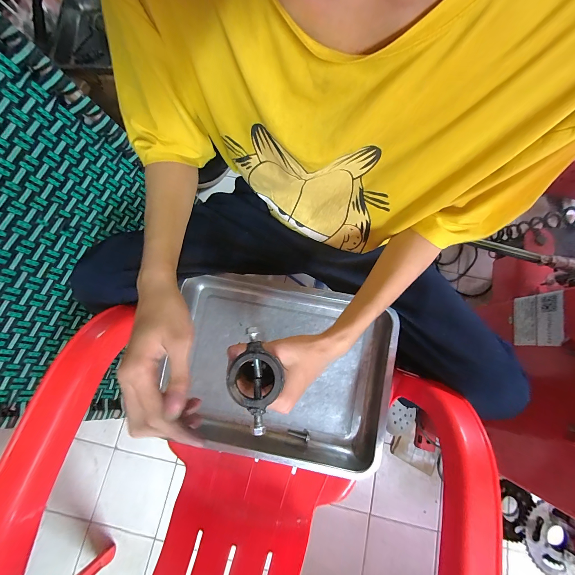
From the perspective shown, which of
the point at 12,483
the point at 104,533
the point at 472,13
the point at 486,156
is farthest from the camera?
the point at 104,533

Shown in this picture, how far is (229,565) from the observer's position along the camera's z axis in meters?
0.373

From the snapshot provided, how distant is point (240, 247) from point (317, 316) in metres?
0.194

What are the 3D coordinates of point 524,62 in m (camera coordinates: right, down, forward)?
(0.169, -0.160, 0.186)

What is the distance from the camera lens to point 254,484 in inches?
18.53

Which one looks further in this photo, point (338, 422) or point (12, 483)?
point (338, 422)

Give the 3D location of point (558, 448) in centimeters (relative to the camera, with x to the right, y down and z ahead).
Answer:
(70.5, 41.8, 67.8)

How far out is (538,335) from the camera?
0.494 metres

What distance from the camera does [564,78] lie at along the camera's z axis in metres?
0.183

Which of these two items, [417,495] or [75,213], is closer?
[75,213]

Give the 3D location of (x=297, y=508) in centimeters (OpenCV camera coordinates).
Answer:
(1.7, 38.1, 44.7)

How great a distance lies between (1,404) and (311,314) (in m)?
0.619

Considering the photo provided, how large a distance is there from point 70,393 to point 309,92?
1.385ft

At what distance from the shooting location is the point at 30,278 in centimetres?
49.5

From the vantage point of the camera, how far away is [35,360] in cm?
53.4

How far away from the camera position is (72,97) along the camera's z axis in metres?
0.484

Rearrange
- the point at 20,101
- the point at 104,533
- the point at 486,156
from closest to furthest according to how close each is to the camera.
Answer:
the point at 486,156
the point at 20,101
the point at 104,533

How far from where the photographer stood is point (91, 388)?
32.9 centimetres

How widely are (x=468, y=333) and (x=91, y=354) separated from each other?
1.748 feet

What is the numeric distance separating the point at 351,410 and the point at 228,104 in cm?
49.8

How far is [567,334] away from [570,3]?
1.570 feet

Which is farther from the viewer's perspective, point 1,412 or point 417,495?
point 417,495

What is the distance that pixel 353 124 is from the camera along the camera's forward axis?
0.793 ft
